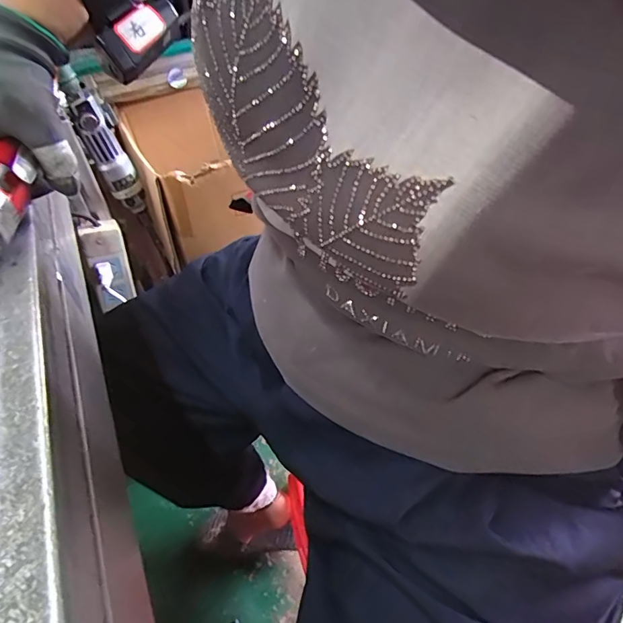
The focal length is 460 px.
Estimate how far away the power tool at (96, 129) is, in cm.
56.4
